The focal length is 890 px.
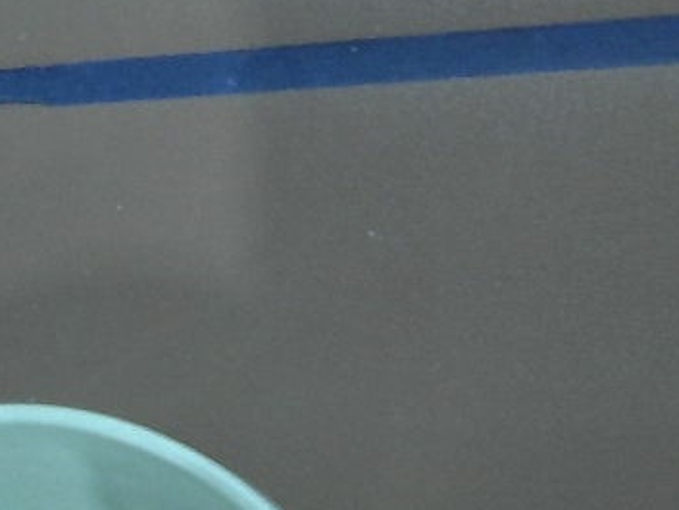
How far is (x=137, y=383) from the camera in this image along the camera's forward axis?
0.659 feet

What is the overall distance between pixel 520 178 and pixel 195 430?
9.0 cm

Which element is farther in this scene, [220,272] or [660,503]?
[220,272]

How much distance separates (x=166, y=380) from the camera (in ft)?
0.66

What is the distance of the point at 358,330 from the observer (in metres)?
0.19

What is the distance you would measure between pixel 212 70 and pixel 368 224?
5.0cm

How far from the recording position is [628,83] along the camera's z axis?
0.19 meters

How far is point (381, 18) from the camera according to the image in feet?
0.65

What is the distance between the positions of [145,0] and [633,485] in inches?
5.97

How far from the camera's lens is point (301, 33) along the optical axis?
201 millimetres

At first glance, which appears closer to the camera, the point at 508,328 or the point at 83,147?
the point at 508,328

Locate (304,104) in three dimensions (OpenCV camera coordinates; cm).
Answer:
(-0.8, -3.3, 20.0)

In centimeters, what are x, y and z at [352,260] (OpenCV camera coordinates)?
(0.3, 0.1, 19.5)

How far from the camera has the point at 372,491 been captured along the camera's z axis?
190 millimetres

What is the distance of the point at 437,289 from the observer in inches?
7.52

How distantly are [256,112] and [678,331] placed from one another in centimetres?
10.2

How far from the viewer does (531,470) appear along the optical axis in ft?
0.60

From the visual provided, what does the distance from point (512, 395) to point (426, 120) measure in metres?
0.06

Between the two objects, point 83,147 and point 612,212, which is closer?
point 612,212

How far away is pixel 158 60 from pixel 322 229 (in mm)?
55

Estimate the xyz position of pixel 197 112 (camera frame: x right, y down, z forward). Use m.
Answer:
(-0.032, -0.032, 0.204)
